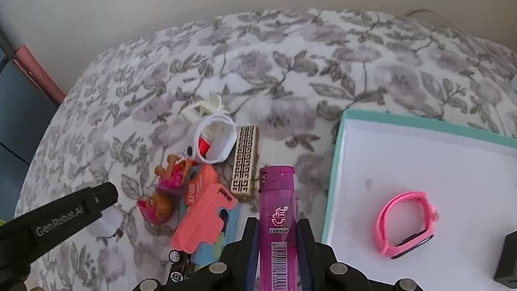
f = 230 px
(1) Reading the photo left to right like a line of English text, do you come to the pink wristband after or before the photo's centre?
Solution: After
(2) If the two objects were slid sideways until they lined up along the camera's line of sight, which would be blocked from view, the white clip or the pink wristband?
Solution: The white clip
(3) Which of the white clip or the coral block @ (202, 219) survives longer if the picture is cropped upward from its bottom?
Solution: The white clip
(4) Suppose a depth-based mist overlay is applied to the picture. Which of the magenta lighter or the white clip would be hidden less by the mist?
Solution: The magenta lighter
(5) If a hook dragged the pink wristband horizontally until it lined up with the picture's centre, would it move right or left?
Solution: Left
